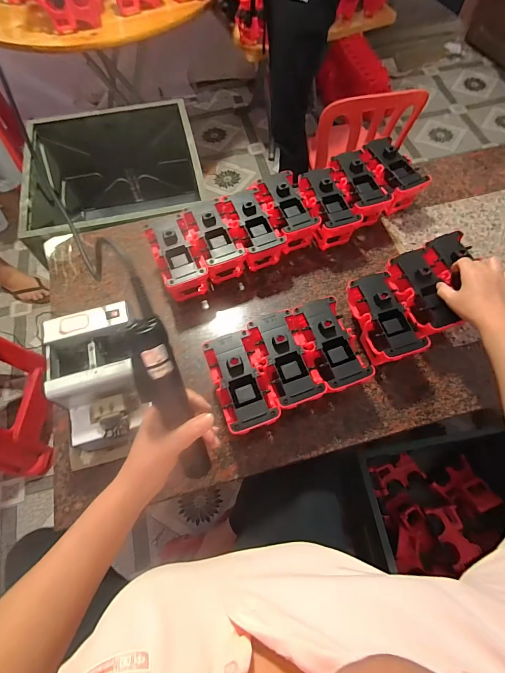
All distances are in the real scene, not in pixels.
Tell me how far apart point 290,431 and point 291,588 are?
0.309 meters

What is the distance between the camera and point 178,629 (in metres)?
0.230

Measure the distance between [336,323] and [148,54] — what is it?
95.89 inches

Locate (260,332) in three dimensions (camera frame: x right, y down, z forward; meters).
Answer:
(0.013, -0.006, 0.545)

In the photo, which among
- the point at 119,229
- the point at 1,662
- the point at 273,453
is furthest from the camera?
the point at 119,229

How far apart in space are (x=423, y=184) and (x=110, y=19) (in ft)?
3.909

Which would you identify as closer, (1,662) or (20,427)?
(1,662)

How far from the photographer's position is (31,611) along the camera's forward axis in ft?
0.975

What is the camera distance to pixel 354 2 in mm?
1406

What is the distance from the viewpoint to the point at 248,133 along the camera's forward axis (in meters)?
2.070

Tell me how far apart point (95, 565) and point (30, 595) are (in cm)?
5.5

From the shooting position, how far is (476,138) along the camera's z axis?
197.3cm

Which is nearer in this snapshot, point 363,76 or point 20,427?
point 20,427

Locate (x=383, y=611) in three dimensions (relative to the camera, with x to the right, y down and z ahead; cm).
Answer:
(9.2, 19.5, 23.8)

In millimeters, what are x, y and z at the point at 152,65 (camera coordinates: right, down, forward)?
(-633, -1713, 2127)

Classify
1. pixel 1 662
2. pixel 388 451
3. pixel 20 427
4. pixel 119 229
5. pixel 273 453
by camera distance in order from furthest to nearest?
pixel 388 451 > pixel 20 427 > pixel 119 229 > pixel 273 453 > pixel 1 662

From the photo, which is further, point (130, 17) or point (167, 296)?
point (130, 17)

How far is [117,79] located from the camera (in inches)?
69.35

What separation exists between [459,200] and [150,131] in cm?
91.9

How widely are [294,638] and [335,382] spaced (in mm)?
330

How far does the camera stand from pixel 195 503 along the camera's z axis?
1.128 m

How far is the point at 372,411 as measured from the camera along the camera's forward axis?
581 mm

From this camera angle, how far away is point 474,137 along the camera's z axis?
1.971 m
